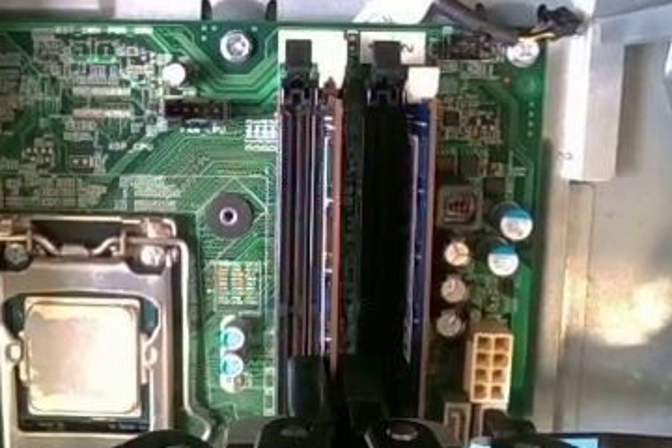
the processor socket at pixel 79,372 width: 3.0 centimetres
the processor socket at pixel 79,372 observed depth: 19.4 centimetres
